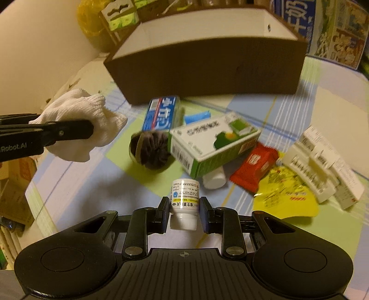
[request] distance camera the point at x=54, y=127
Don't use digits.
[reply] twelve centimetres
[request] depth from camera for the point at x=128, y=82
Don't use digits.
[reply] twenty-eight centimetres
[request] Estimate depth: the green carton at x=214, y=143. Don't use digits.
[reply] nineteen centimetres
